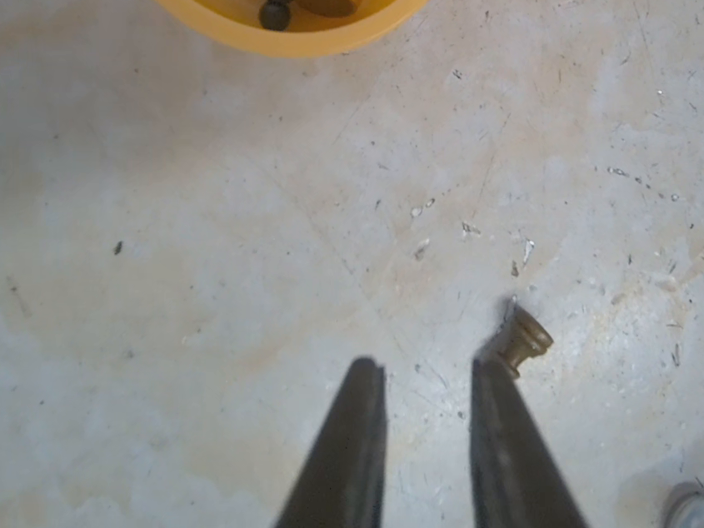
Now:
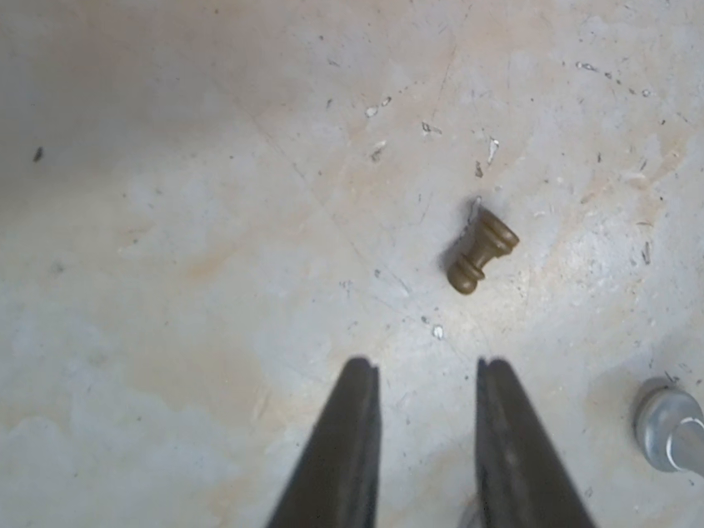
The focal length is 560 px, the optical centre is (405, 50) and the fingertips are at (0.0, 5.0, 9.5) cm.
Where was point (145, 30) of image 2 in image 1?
[217, 135]
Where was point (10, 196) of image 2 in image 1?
[91, 286]
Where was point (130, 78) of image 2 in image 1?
[202, 179]
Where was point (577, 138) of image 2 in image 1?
[609, 240]
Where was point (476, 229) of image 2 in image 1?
[512, 327]
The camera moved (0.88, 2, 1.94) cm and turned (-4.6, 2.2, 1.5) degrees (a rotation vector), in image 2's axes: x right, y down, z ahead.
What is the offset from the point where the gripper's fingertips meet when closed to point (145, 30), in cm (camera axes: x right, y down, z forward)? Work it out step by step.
In image 1: (217, 135)
Lens distortion: small, but non-square pixels can throw off triangulation
Depth by eye ~ 17.6 cm
Right of the camera = (x - centre x) * depth / focal length = (145 - 405) * 17.6 / 560 = -8.2 cm
Down from the camera = (y - centre y) * depth / focal length = (30 - 50) * 17.6 / 560 = -0.6 cm
From the fingertips = (right, down, depth) - fingertips = (-8.2, -0.6, 17.6) - (0.0, 5.0, 9.5) = (-8.2, -5.6, 8.1) cm
If I closed now, would that point be between the fingertips? no
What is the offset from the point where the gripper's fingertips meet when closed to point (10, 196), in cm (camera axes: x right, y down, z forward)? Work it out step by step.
In image 1: (91, 286)
Lens distortion: small
Corrected for the turn = (91, 286) rotated by (4.6, -2.2, -1.5) degrees = (78, 247)
Parallax in x = 78 - 10 = 68 px
Pixels from centre = 78 - 405 = -327 px
Depth = (focal length * move right - pixels from centre * move ahead) / parallax = (560 * 0.88 - (-327) * 1.94) / 68 = (492.8 - (-634.38)) / 68 = 1127.18 / 68 = 16.6 cm
Right of the camera ~ -11.8 cm
Down from the camera ~ 4.0 cm
From the fingertips = (right, down, depth) - fingertips = (-11.8, 4.0, 16.6) - (0.0, 5.0, 9.5) = (-11.8, -1.0, 7.1) cm
If I closed now, would that point be between the fingertips? no
